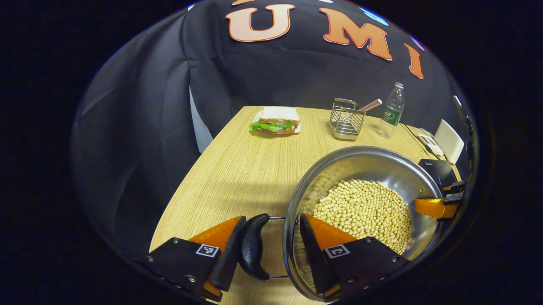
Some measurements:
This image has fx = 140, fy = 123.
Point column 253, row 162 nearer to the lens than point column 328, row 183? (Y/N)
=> N.
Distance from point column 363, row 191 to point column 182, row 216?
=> 31.6 centimetres.
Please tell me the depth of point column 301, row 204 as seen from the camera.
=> 13.9 centimetres.
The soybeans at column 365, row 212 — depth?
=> 15.8 centimetres.
